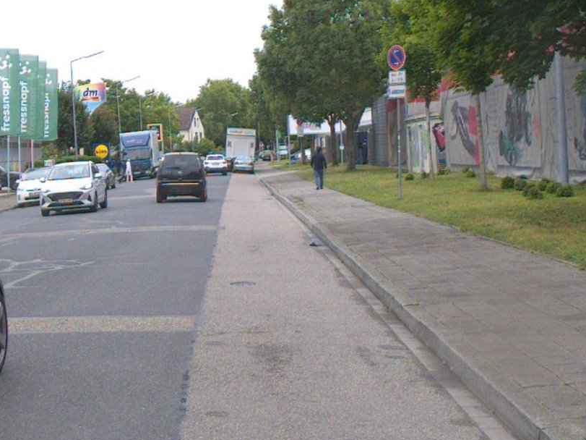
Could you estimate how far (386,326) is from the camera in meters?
10.8

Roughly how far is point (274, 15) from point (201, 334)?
5465 centimetres

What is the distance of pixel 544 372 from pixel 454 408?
2.14 ft

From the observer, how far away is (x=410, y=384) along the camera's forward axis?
26.8 feet

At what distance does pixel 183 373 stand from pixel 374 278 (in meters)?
5.95

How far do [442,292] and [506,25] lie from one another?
839cm

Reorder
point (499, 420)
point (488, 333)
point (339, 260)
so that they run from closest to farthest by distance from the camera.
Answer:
point (499, 420), point (488, 333), point (339, 260)

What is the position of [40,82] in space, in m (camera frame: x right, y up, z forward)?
(-13.52, 7.00, 61.59)

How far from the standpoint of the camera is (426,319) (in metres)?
10.3

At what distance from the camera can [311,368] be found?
8.54m

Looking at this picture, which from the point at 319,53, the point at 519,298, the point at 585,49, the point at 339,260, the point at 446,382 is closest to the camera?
the point at 446,382

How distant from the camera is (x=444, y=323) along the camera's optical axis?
32.5ft

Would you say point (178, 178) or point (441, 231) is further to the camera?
point (178, 178)

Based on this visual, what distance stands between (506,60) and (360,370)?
14.4 m

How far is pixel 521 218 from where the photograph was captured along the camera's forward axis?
20183 millimetres

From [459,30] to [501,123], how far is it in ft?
67.9

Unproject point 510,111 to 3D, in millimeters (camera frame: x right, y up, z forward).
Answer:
(7062, 3386, 38899)

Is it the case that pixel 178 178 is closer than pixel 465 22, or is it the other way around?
pixel 465 22

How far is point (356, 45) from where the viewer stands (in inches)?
2372

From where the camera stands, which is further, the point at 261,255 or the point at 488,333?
the point at 261,255

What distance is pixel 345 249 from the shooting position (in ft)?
58.8

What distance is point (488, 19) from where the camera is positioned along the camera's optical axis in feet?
64.5

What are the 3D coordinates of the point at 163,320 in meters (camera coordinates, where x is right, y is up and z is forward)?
(-1.19, -0.89, 10.74)
